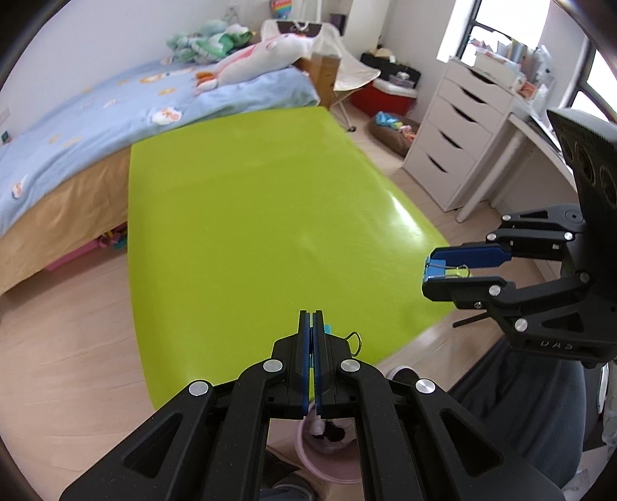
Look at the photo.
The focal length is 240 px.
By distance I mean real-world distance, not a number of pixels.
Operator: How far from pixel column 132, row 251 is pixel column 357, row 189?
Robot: 0.36 m
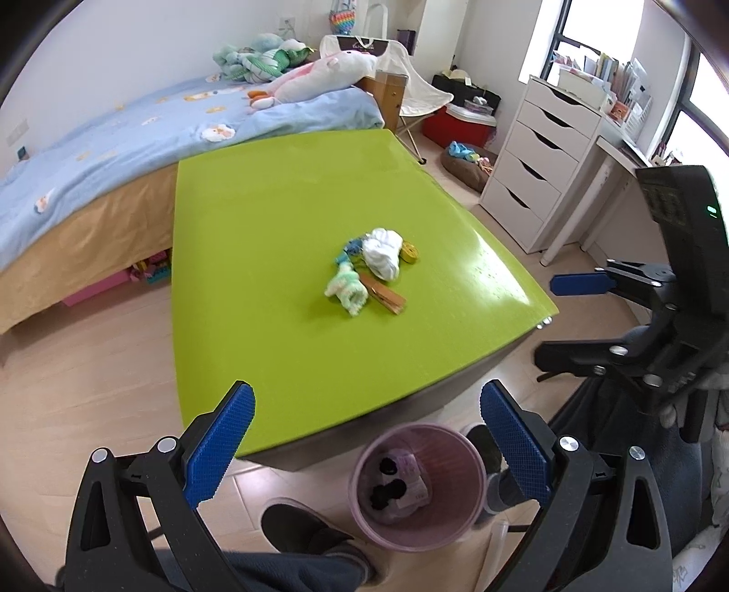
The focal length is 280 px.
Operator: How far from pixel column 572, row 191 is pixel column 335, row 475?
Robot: 1.15 m
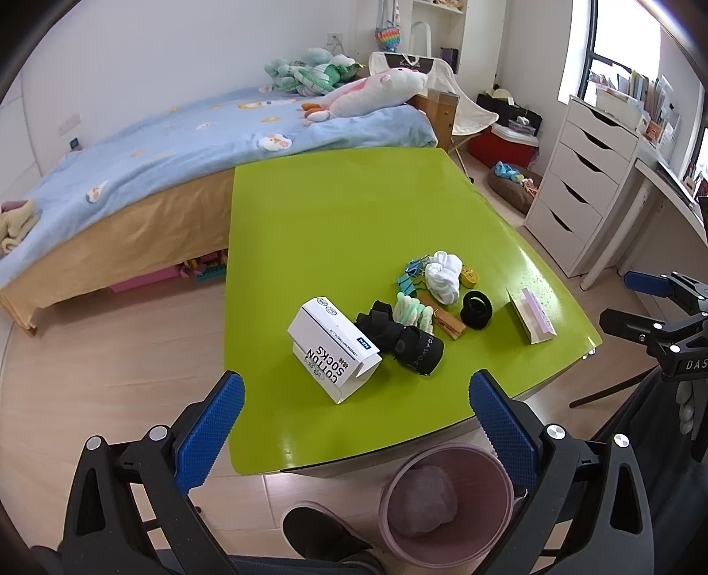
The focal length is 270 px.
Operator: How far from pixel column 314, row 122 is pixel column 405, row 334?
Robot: 0.61 m
